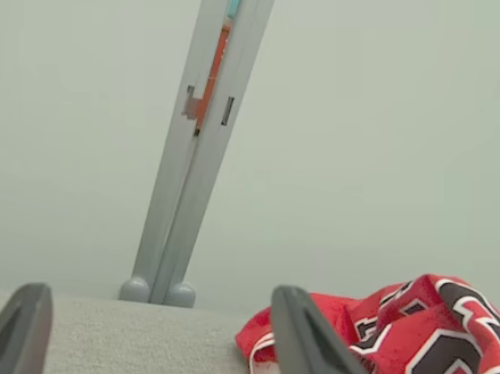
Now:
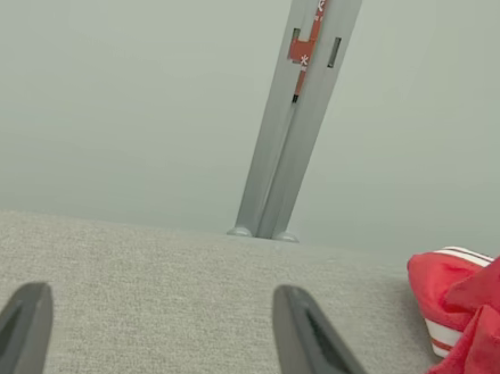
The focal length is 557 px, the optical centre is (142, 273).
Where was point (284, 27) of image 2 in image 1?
[178, 84]
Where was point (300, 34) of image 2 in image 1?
[194, 92]
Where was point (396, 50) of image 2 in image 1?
[285, 112]
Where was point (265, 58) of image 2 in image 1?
[159, 113]
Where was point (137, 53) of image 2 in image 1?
[28, 102]
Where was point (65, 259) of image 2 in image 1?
out of view
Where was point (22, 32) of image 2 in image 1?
out of view
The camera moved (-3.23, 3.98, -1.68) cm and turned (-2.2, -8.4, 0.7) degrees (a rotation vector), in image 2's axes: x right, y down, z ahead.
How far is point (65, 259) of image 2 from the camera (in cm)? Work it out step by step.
In image 1: out of view, so can't triangulate
Estimated depth ~ 37.0 cm
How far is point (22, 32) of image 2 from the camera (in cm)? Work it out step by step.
In image 1: out of view, so can't triangulate
Estimated depth ~ 63.5 cm
